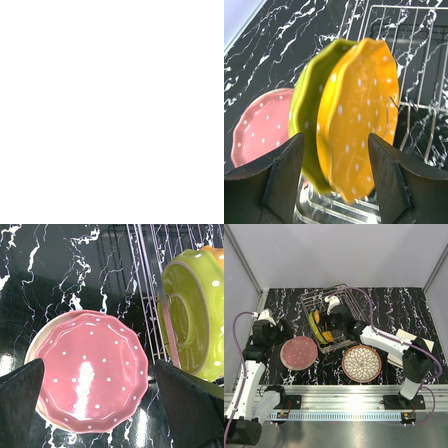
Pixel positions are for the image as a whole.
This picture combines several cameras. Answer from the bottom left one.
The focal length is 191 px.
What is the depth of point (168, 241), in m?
0.42
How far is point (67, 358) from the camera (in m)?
0.31
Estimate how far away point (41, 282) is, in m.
0.33
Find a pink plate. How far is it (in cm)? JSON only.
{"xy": [90, 372], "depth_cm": 32.6}
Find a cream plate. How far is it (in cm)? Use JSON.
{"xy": [30, 355], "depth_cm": 29.4}
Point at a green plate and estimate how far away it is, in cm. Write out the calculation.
Position in the image: (191, 318)
Edge pixels: (190, 249), (217, 377)
Size in the image = √((217 − 190)² + (377 − 249)²) = 131 px
True size ≈ 17.3 cm
Distance from the camera = focal length × true size ÷ size in the image = 191 × 17.3 ÷ 131 = 25.2 cm
